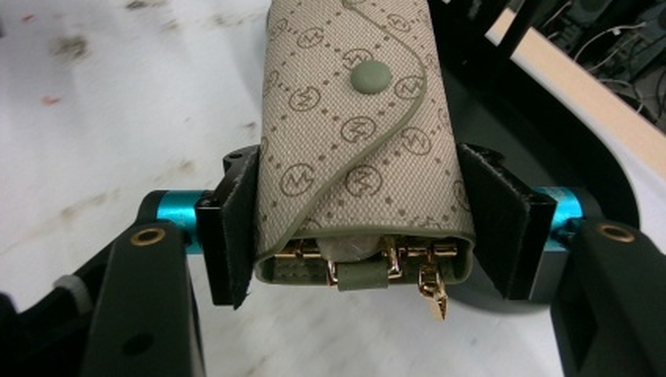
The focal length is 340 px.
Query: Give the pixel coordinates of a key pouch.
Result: (x=358, y=148)
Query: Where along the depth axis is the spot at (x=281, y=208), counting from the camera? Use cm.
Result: 8.9 centimetres
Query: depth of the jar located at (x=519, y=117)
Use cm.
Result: No jar in view
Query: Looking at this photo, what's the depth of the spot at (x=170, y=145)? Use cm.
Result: 22.2 centimetres
